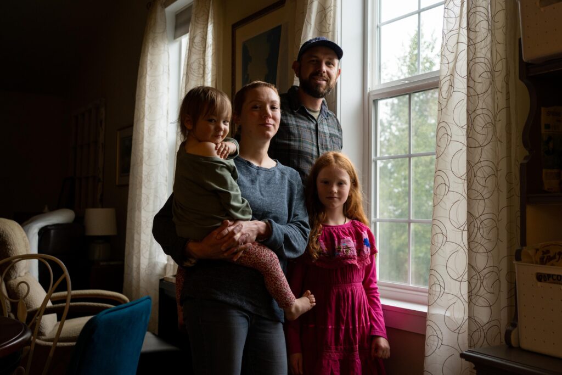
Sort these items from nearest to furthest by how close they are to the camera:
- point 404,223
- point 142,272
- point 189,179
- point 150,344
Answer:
point 189,179
point 404,223
point 150,344
point 142,272

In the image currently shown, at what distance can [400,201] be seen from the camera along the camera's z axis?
243 cm

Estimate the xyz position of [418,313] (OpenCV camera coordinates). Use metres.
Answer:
(0.56, 0.51, 2.02)

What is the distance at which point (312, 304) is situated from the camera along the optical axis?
171 cm

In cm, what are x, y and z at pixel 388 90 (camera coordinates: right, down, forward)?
(53, -48, 249)

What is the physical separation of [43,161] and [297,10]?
6093mm

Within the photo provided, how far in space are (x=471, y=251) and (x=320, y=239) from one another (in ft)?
1.73

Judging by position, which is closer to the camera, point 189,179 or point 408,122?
point 189,179

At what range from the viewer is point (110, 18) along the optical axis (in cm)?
582

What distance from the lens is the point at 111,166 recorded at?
18.2 feet

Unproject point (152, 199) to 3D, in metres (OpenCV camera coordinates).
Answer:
(-1.08, 0.10, 4.20)

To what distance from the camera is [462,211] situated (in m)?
1.82

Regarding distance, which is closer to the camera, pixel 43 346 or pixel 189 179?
pixel 189 179

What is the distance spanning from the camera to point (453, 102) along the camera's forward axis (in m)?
1.87

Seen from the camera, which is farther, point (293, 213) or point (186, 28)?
point (186, 28)

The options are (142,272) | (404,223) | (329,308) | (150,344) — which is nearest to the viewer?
(329,308)

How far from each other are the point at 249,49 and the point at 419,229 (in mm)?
1740

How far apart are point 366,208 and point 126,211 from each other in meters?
3.32

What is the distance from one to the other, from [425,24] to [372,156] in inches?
26.7

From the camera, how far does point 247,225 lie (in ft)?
5.01

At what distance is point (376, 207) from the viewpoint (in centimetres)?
254

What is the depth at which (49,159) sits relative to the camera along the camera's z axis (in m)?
7.50

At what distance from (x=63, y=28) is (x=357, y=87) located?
16.1 feet
